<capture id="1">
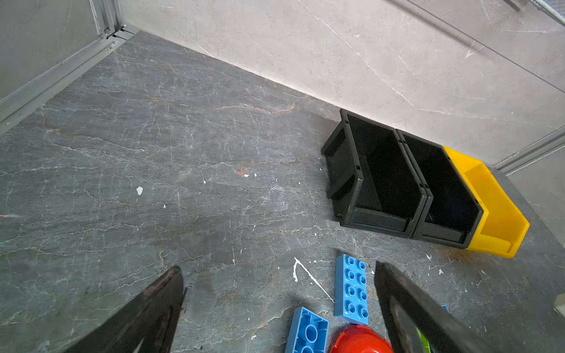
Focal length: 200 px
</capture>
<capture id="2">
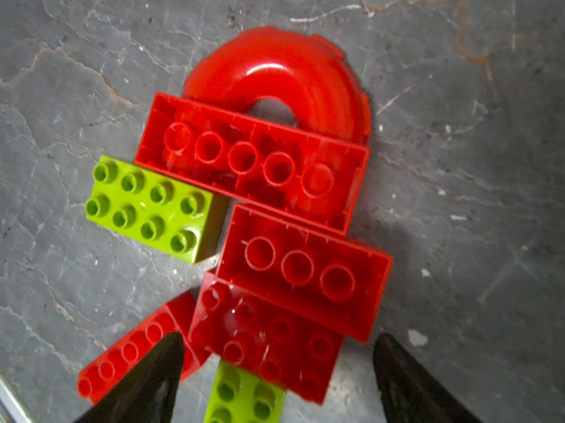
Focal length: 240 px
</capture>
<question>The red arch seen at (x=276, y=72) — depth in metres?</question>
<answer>0.109</answer>
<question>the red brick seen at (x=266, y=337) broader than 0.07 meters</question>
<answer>Nope.</answer>
